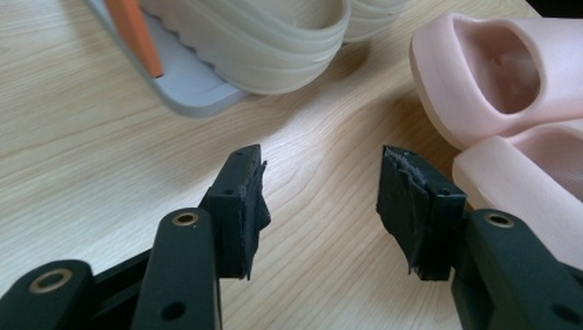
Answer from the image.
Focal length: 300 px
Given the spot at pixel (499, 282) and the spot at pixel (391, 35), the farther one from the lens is the spot at pixel (391, 35).
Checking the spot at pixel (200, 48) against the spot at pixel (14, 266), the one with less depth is the spot at pixel (14, 266).
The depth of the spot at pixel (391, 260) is 19.4 cm.
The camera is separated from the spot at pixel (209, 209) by 7.6 cm.
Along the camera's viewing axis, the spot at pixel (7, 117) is 15.4 cm out.
